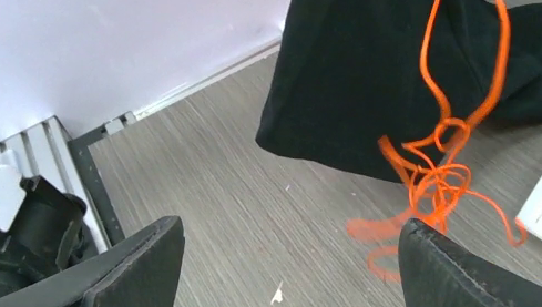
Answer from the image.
Q1. Estimate how far from the lens point x=300, y=266 is. Reply in plain English.
A1. Estimated at 43.4 cm.

Q2. What's the depth to point x=333, y=255? Reply in plain English.
A2. Maybe 43.5 cm.

Q3. Along the camera's optical axis, how much farther is point x=115, y=110 than point x=144, y=280? Reply in plain English.
A3. Depth difference is 59.8 cm.

Q4. Calculate the distance from point x=177, y=306 to point x=144, y=280. Reply in plain English.
A4. They're about 34.3 cm apart.

Q5. Say which is more distant from the camera: point x=208, y=211 or point x=177, y=306. Reply in plain English.
A5. Probably point x=208, y=211.

